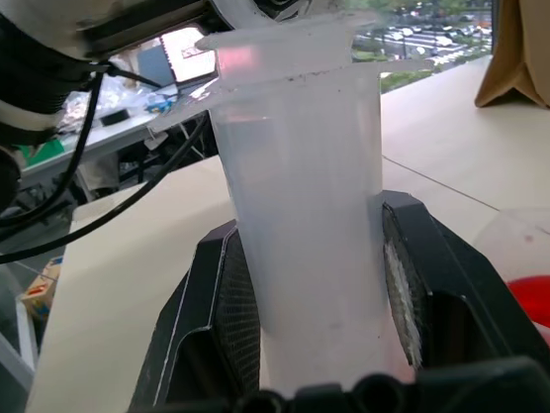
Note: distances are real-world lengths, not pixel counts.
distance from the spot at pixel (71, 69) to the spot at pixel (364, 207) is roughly 19 cm
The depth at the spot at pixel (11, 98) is 21 cm.
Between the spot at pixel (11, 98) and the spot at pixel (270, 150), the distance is 20 cm.
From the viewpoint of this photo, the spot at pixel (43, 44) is 19 cm away.
